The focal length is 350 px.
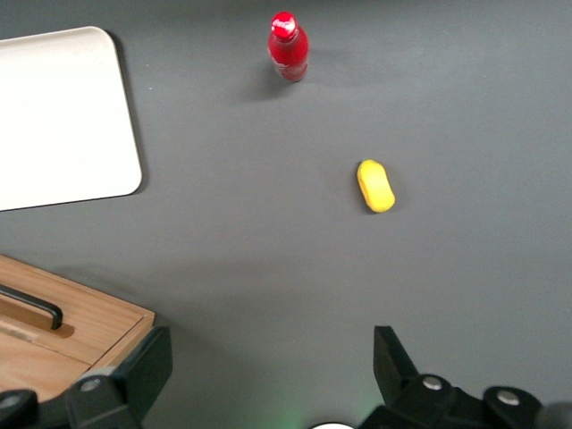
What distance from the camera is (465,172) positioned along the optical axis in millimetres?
561

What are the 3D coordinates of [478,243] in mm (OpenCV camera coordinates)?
(321, 49, 583)

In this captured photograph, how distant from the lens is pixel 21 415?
89mm

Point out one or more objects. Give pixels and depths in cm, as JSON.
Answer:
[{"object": "tray", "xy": [63, 116], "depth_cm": 56.3}]

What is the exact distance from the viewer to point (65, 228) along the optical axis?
1.967 feet

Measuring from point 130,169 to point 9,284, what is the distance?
0.856 feet

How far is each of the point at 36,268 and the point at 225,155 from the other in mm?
403

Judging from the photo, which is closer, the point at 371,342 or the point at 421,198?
the point at 421,198

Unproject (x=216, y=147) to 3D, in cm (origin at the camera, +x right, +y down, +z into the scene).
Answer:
(-12.0, -11.2, 56.5)

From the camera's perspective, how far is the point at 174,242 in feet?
1.962

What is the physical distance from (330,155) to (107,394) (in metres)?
0.505

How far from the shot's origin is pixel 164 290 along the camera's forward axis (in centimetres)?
61.6

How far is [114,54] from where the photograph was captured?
542mm

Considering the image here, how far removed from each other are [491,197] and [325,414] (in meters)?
0.497

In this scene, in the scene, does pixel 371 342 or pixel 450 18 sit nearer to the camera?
pixel 450 18

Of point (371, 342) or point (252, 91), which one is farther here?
point (371, 342)

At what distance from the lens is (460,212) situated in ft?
1.882

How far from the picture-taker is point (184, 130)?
0.562 meters
